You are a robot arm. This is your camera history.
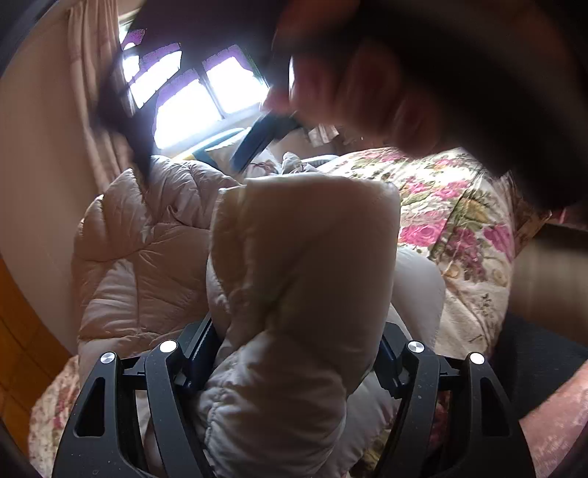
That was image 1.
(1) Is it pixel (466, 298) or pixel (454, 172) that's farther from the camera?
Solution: pixel (454, 172)
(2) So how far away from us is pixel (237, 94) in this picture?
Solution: around 1429 mm
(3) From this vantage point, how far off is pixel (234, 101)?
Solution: around 1433 mm
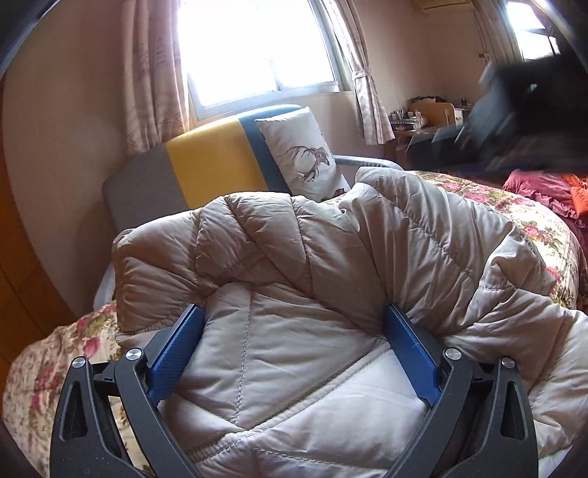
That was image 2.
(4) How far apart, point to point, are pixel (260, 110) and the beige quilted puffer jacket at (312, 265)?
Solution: around 1151 mm
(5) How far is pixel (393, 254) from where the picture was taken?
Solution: around 111 mm
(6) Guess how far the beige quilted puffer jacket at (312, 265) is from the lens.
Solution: around 114 mm
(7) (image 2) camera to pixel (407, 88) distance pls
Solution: around 1574 mm
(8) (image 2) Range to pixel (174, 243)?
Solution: around 124 mm
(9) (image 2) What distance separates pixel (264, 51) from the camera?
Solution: around 1077 mm
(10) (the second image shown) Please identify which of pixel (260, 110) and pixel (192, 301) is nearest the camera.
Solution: pixel (192, 301)
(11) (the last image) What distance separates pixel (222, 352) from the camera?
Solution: around 90 mm
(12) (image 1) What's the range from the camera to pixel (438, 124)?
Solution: around 61 mm
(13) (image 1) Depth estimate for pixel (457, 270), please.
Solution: around 180 mm
